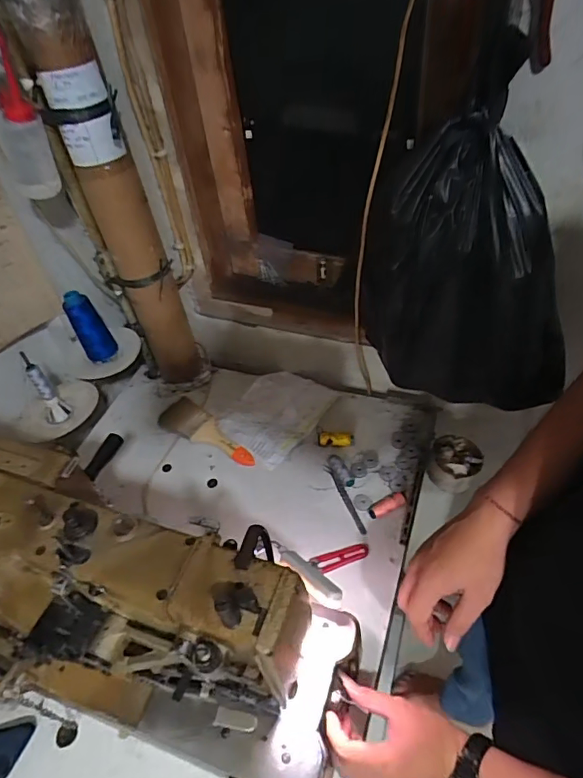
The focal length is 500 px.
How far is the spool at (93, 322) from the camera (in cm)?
79.8
